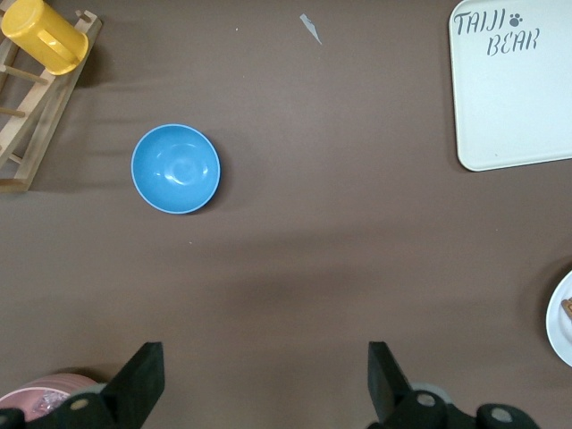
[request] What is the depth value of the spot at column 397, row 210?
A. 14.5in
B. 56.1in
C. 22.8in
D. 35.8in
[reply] C. 22.8in
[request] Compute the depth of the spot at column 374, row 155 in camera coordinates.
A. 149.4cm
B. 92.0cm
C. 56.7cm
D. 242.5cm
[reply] C. 56.7cm
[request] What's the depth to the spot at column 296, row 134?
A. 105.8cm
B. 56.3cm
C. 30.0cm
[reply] B. 56.3cm
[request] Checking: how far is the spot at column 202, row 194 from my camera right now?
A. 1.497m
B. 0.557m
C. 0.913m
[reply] B. 0.557m
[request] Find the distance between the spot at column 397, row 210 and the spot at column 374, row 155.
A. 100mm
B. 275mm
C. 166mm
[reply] A. 100mm
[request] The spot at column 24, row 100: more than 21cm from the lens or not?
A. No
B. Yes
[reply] B. Yes
